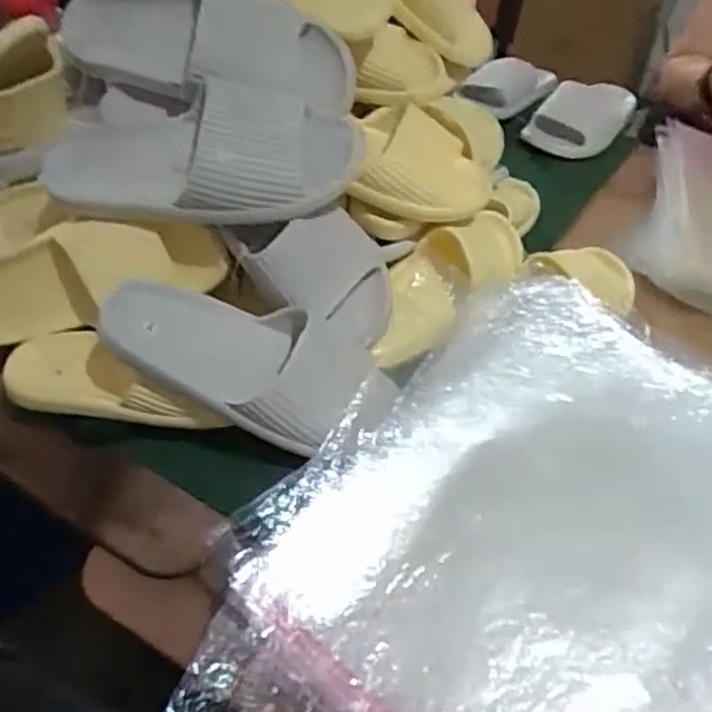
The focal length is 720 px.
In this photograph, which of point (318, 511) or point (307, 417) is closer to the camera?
point (318, 511)

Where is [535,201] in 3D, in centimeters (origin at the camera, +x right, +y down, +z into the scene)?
(21.8, -18.7, 87.5)

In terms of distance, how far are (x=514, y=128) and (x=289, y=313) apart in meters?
0.61

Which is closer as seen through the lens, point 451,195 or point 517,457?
point 517,457

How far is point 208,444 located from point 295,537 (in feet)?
0.52

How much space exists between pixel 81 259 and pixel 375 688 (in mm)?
432

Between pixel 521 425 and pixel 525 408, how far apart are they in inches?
0.65

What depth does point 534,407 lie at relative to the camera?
1.988 feet

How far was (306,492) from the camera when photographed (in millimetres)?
526

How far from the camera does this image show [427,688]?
464mm

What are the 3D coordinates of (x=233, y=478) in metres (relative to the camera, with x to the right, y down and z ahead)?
(-0.109, 0.109, 0.642)

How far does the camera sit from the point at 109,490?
61.8 centimetres

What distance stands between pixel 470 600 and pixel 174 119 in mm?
482

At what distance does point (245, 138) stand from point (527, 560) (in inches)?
16.31

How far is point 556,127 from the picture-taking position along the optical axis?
1.00m

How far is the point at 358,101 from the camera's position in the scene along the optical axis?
0.76 metres

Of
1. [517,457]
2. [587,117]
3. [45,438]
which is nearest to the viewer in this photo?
[517,457]

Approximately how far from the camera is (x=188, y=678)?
51.3 cm

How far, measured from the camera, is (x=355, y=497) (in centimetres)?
53.7

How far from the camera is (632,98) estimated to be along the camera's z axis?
43.27 inches

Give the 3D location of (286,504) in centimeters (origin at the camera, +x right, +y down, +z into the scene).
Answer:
(-5.0, 10.6, 51.7)

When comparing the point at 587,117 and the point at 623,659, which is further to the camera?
the point at 587,117

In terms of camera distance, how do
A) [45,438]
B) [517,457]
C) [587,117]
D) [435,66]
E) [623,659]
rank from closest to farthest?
1. [623,659]
2. [517,457]
3. [45,438]
4. [435,66]
5. [587,117]
